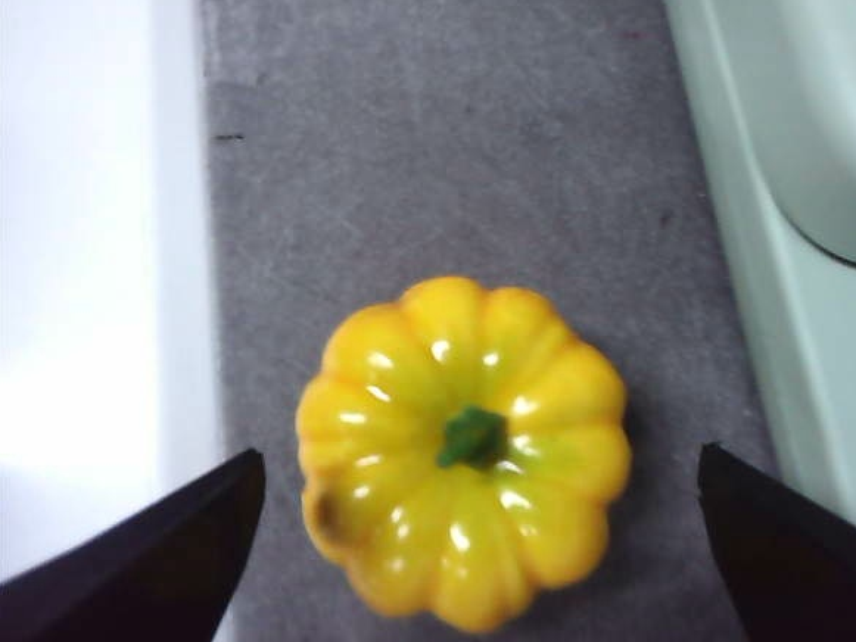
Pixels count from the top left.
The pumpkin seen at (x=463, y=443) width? Approximately 7.0 cm.
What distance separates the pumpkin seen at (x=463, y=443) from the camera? Approximately 13.3 cm.
